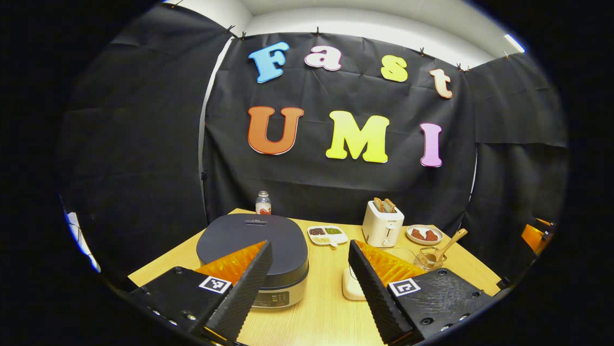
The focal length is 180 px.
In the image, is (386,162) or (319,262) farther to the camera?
(386,162)

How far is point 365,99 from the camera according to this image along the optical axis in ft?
2.607

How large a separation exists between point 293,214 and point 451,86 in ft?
4.427

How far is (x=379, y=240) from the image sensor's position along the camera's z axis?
533 millimetres

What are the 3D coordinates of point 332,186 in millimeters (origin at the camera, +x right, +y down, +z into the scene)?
(130, 76, 862)

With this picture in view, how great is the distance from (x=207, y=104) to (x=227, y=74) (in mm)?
245

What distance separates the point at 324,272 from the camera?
0.426 meters

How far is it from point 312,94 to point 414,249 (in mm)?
954

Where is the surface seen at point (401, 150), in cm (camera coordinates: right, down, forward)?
(50.1, -13.7, 80.8)

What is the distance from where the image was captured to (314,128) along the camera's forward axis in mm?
839

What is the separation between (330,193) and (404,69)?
950 millimetres

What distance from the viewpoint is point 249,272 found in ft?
0.290

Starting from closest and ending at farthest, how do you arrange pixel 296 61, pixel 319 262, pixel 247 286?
pixel 247 286, pixel 319 262, pixel 296 61

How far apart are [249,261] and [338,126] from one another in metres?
0.825

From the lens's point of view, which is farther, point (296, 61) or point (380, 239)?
point (296, 61)

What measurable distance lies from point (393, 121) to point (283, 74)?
2.208 feet

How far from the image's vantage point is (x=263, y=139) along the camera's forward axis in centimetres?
85.7

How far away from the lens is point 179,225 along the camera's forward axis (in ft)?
2.421

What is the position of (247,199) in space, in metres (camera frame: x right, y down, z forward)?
(-0.322, 0.164, 0.886)

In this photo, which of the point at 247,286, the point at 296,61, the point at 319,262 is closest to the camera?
the point at 247,286

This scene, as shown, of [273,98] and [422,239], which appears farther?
[273,98]

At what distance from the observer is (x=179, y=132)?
696 millimetres

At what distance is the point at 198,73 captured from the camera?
67.0 centimetres
